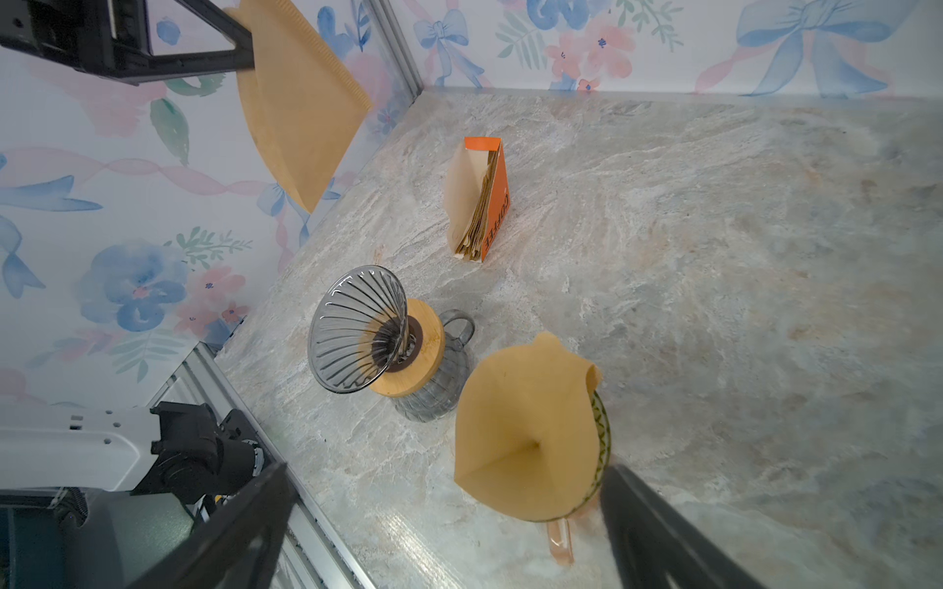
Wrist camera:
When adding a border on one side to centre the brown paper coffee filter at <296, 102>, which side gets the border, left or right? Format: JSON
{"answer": "left"}
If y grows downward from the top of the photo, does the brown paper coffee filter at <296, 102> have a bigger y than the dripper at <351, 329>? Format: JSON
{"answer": "no"}
